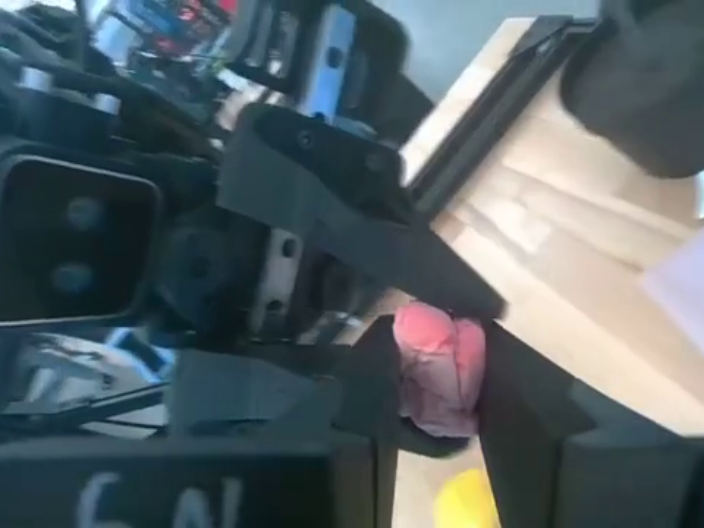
**what is distance of pixel (x=451, y=319) to the camera
[mm] Roughly is fine. Format: JSON**
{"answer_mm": 100}

**what is distance of pixel (x=236, y=272) to the camera
[mm] Roughly is fine. Format: JSON**
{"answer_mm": 153}

**what is distance of pixel (x=613, y=305) to the camera
[mm] Roughly is fine. Format: JSON**
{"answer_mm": 337}

